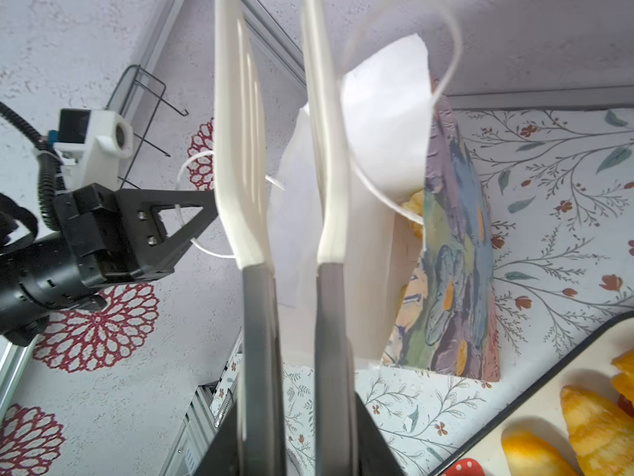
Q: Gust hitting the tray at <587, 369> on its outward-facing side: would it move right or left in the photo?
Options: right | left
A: left
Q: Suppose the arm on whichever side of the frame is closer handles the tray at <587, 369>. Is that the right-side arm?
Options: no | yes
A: yes
